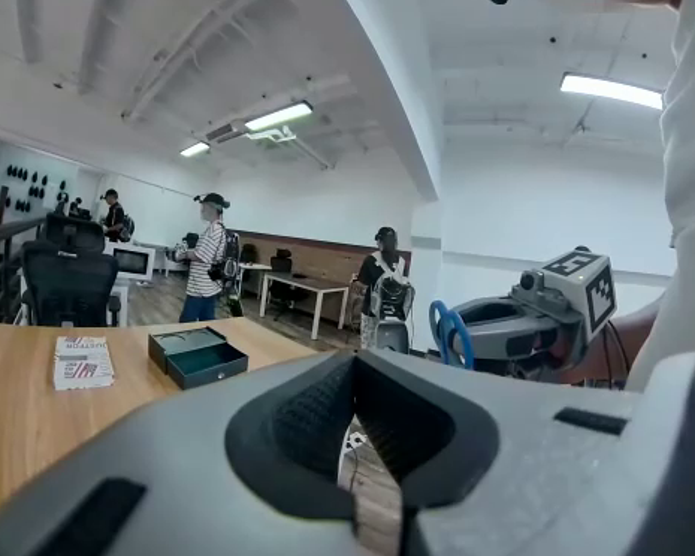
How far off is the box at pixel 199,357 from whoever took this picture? Close to 68.5 cm.
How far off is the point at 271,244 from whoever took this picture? Close to 447.9 cm.
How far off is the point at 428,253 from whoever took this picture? Close to 293.5 cm.
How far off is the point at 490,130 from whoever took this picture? Close to 231.3 cm.
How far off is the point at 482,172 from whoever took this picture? Close to 260.0 cm.
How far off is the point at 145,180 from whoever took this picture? Close to 389.5 cm.
